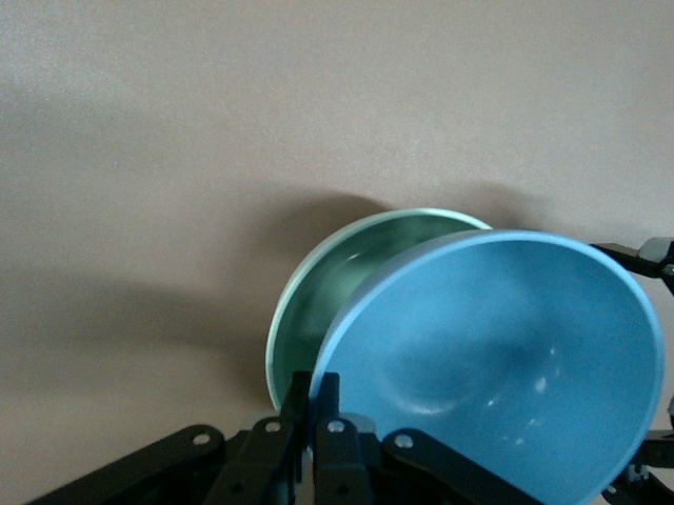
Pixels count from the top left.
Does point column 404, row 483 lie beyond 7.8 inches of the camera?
nope
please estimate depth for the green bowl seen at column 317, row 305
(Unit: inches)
8.5
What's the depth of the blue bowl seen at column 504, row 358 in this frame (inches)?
7.6
